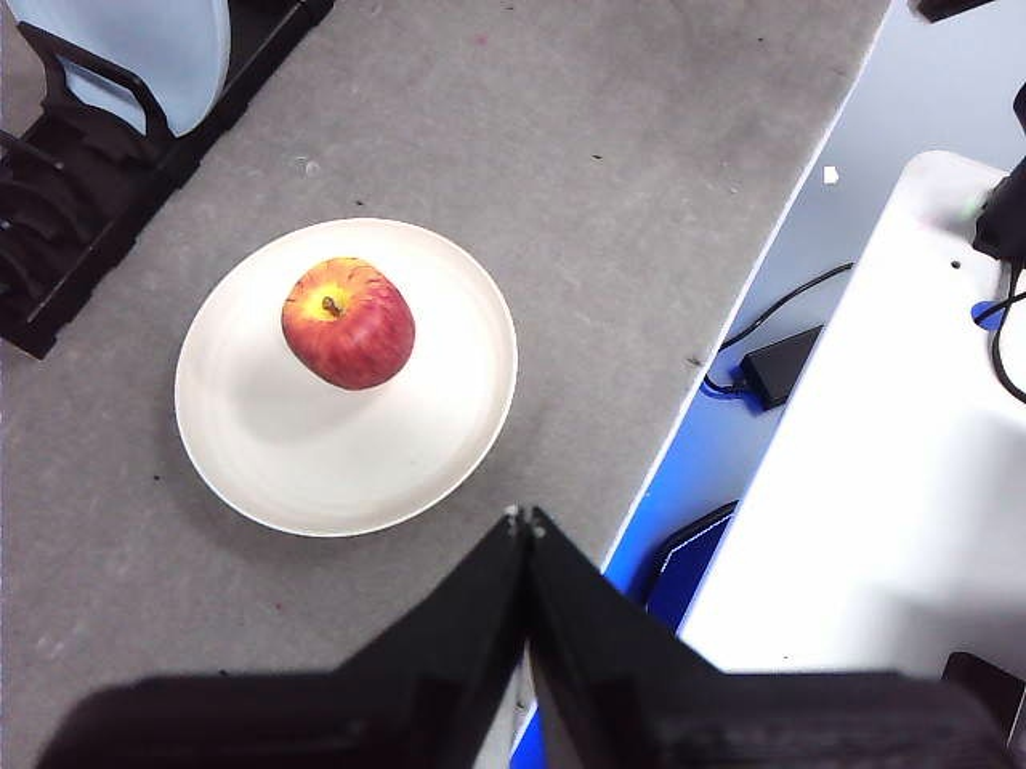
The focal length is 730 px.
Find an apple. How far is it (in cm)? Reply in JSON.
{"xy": [347, 321], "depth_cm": 38.6}
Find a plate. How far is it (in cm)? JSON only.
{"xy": [311, 457], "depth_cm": 43.6}
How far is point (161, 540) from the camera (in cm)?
42.6
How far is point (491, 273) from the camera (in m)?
0.479
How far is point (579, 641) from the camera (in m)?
0.085
